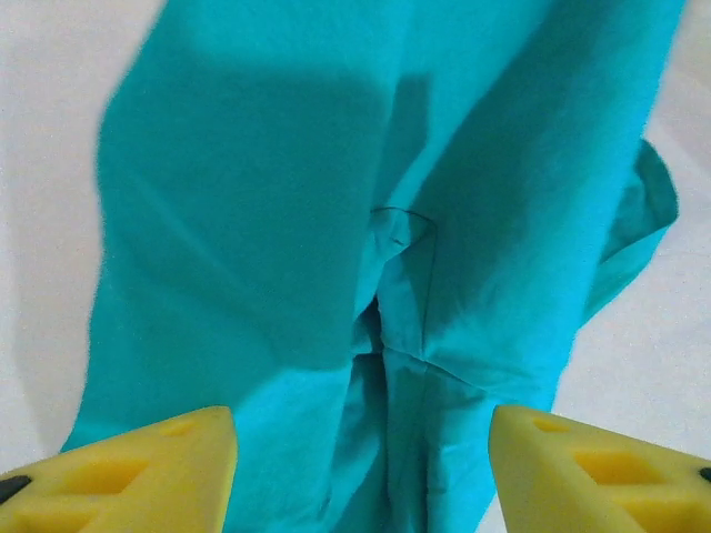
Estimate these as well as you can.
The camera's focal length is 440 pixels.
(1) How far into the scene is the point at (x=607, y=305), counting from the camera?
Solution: 279 mm
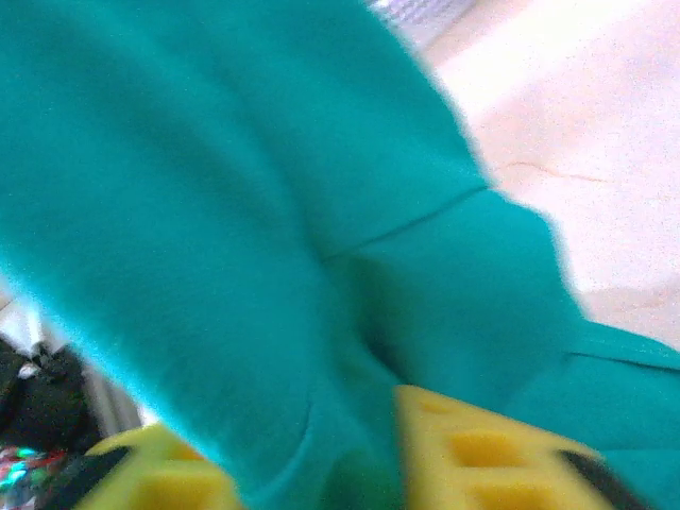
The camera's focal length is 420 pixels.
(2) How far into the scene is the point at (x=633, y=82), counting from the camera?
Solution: 362 mm
